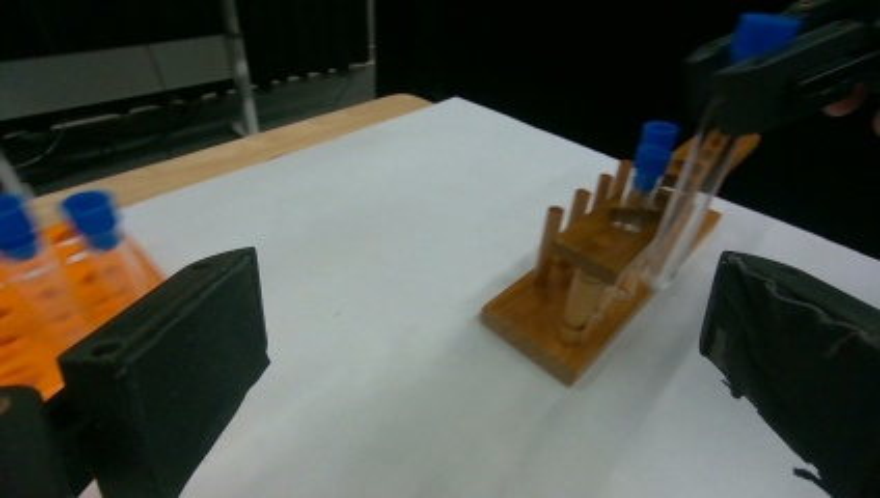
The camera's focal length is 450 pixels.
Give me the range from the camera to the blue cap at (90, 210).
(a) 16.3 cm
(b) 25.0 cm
a

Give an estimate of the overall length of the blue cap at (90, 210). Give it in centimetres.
2.3 cm

